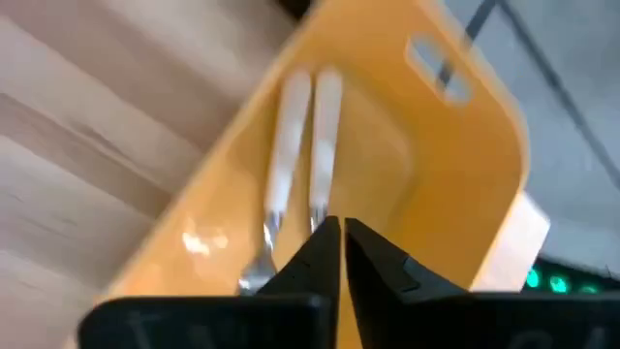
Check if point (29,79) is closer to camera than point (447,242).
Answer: yes
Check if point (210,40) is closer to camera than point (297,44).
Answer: no
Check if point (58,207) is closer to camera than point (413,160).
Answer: yes
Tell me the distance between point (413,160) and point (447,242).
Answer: 0.067m
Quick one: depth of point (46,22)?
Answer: 0.144m
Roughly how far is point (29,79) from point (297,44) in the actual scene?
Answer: 0.124m
